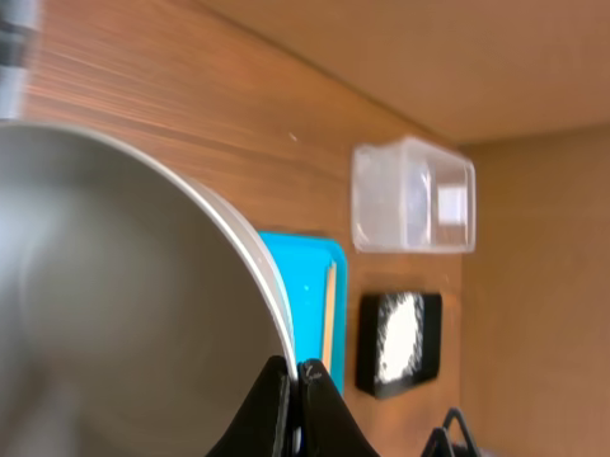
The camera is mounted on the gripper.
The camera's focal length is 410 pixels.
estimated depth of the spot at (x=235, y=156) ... 20.9 inches
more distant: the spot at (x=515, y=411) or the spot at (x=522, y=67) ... The spot at (x=515, y=411)
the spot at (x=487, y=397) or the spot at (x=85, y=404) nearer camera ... The spot at (x=85, y=404)
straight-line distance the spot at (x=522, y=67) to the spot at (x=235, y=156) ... 18.0 inches
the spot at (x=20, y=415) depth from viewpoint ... 4.6 inches
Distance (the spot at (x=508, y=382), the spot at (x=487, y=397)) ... 2.8 inches
